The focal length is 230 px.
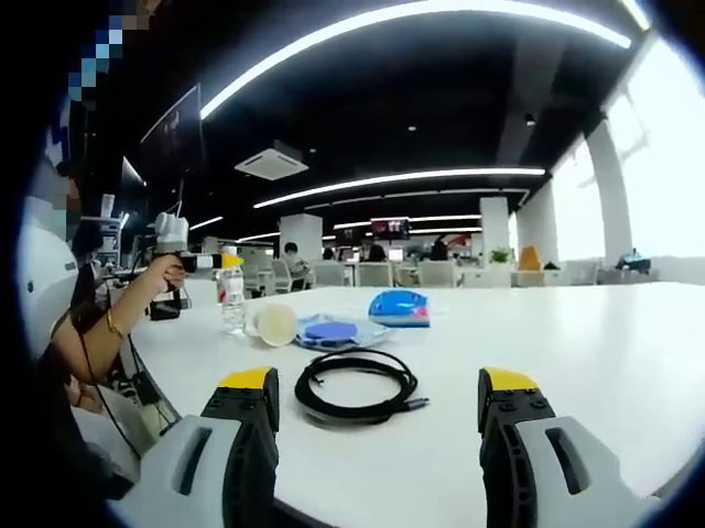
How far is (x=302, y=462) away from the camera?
11.2 centimetres

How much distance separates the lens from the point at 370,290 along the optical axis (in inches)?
49.75

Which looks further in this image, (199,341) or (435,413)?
(199,341)

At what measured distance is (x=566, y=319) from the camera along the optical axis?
404 mm

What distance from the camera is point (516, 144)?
2.84 m

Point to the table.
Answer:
(617, 341)

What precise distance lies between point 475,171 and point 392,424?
14.602 ft

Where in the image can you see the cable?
(355,387)

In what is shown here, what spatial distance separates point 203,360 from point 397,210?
507.4 centimetres

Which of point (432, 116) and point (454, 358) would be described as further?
point (432, 116)

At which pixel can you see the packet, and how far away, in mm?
(331, 330), 405 mm

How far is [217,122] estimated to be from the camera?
2.17 metres

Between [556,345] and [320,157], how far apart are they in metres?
4.02

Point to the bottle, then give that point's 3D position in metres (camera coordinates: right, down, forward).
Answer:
(231, 299), at (-0.266, 0.059, 0.379)

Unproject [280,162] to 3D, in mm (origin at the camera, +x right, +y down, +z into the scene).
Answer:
(-1433, -1644, 3140)

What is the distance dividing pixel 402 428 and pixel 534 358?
0.738 feet

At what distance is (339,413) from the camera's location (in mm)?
169

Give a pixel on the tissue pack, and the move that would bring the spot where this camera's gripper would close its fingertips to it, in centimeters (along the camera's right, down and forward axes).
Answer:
(399, 308), offset (4.7, 3.4, 38.7)

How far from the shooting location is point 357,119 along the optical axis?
2.66 metres

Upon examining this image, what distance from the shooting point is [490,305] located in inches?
26.79

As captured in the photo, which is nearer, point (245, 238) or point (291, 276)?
point (291, 276)

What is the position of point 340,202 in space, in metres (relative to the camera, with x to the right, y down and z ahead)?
(-0.731, -1.494, 5.149)
